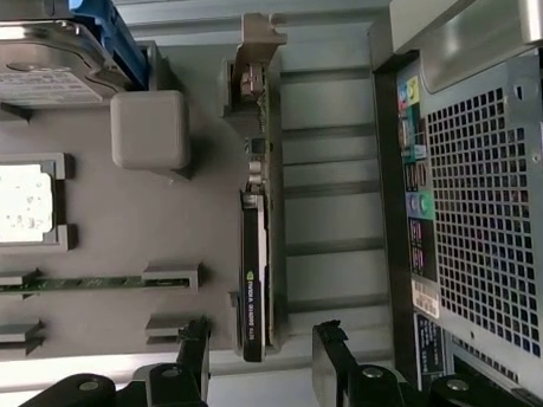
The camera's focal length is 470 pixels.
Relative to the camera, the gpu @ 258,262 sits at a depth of 24.2 centimetres.
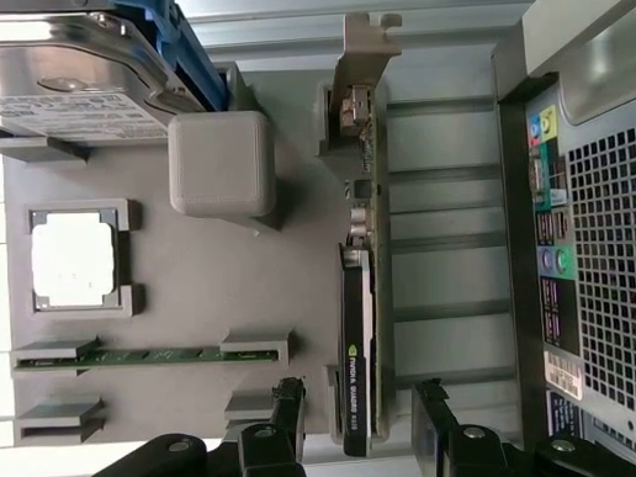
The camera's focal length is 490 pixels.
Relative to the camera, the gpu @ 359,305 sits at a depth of 20.0 centimetres.
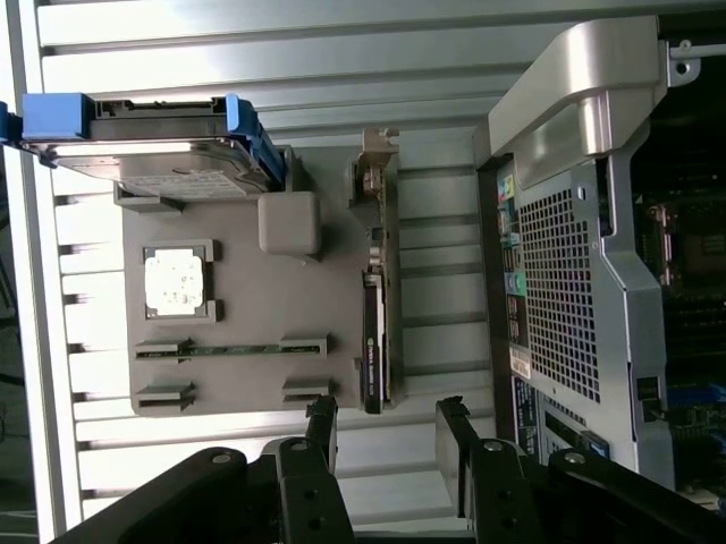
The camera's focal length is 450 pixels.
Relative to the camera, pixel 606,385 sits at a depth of 21.4 centimetres.
